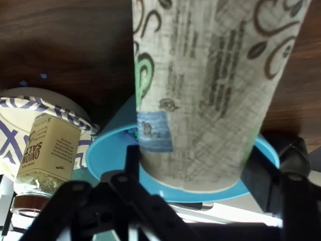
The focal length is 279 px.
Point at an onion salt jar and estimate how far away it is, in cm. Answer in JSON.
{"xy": [49, 149], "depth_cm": 27.5}
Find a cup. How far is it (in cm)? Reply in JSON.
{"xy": [200, 100], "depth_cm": 11.1}
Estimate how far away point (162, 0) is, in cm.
9.2
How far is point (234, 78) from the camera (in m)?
0.10
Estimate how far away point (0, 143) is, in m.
0.32
